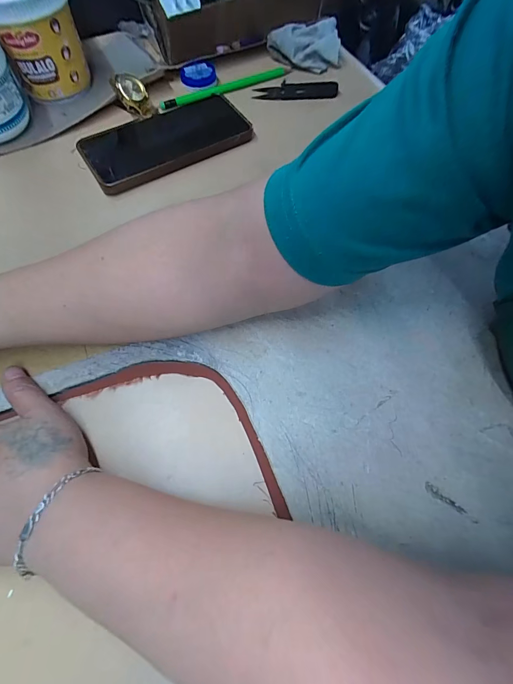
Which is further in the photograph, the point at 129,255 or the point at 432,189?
the point at 129,255

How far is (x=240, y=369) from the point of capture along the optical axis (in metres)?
0.250

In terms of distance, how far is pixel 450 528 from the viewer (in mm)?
206

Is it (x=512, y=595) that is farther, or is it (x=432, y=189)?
(x=432, y=189)

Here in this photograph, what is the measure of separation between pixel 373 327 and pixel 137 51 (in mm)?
457

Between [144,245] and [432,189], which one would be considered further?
[144,245]

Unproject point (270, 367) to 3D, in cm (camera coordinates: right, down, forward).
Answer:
(1.0, 1.9, 25.1)

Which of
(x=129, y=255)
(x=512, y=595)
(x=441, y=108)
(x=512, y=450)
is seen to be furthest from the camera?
(x=512, y=450)

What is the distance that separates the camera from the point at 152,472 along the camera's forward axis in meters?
0.217

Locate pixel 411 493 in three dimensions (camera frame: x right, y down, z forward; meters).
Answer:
(0.100, 0.098, 0.216)

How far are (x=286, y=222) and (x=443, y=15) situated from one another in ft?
2.187

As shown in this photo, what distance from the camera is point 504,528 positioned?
0.683 feet

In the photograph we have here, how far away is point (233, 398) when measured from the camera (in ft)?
0.792

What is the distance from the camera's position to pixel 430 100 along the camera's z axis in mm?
150

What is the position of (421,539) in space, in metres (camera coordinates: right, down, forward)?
(0.100, 0.120, 0.202)

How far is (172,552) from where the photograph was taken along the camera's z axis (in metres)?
0.145

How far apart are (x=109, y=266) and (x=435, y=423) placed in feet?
0.792

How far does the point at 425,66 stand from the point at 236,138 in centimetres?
23.6

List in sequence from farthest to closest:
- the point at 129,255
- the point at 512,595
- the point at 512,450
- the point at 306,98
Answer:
the point at 306,98 > the point at 512,450 > the point at 129,255 > the point at 512,595

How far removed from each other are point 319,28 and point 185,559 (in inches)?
21.54

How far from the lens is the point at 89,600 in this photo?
147 millimetres

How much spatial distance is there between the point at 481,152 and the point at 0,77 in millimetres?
413

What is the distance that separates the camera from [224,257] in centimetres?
20.9
